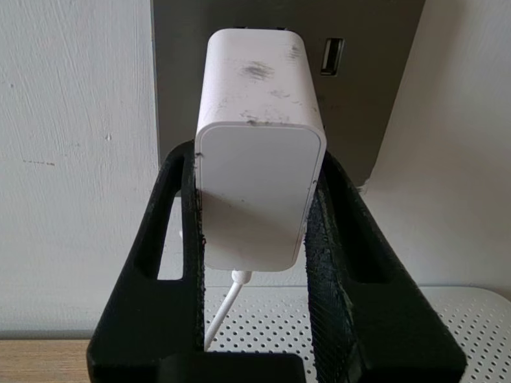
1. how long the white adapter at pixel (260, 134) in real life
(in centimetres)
Somewhere around 7.5 cm.
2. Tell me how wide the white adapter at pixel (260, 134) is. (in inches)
1.2 in wide.
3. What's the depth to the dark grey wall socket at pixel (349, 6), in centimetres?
Roughly 13.5 cm.
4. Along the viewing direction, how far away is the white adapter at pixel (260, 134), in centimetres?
I'd estimate 10.0 cm.
